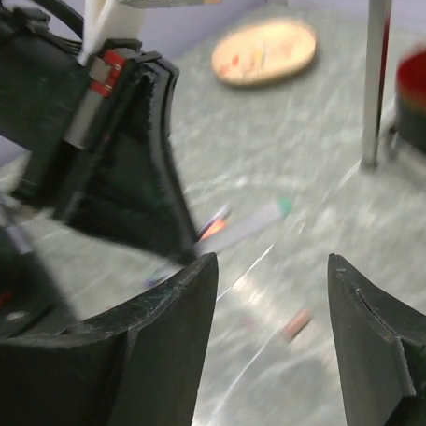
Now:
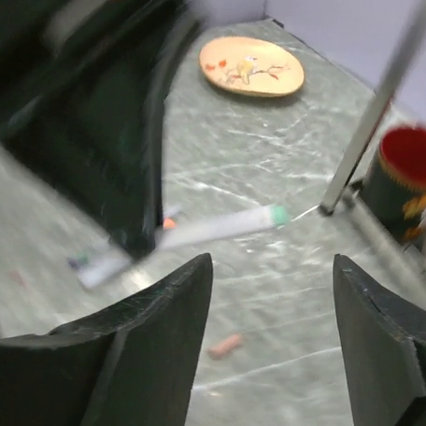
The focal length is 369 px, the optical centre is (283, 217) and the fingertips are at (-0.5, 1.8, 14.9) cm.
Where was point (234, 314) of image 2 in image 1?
[300, 291]
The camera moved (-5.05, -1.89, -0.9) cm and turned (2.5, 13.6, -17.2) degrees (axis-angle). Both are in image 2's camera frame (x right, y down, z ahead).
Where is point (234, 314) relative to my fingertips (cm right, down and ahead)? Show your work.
Match in image 1: (300, 291)
Lens distortion: small
Corrected for the turn = (300, 291) rotated by (-2.5, -13.6, 17.2) degrees = (186, 298)
Parallax in x = 186 - 234 = -48 px
Pixels from centre = 186 - 283 = -97 px
Depth = (focal length · move right - pixels from centre · move ahead) / parallax = (369 · (-5.05) - (-97) · (-0.9)) / (-48) = (-1863.45 - 87.3) / (-48) = -1950.75 / (-48) = 40.6 cm
Right of the camera = (x - centre x) · depth / focal length = (234 - 283) · 40.6 / 369 = -5.4 cm
Down from the camera = (y - centre y) · depth / focal length = (314 - 217) · 40.6 / 369 = 10.7 cm
From the fingertips = (right, down, depth) - fingertips = (-5.4, 10.7, 40.6) - (-0.5, 1.8, 14.9) = (-4.9, 8.9, 25.7) cm
Between the fingers? no
